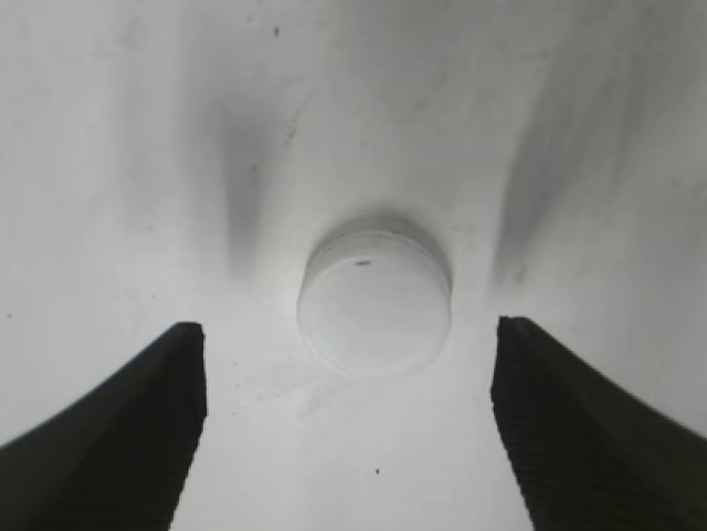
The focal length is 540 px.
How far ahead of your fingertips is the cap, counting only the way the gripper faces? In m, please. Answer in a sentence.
The forward offset of the cap from the gripper's fingertips along the gripper's axis is 0.018m.
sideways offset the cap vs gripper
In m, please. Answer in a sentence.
The lateral shift required before the jaws line up with the cap is 0.006m right.
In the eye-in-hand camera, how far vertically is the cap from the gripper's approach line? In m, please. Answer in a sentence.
In the gripper frame, the vertical correction needed to align with the cap is 0.004m up.
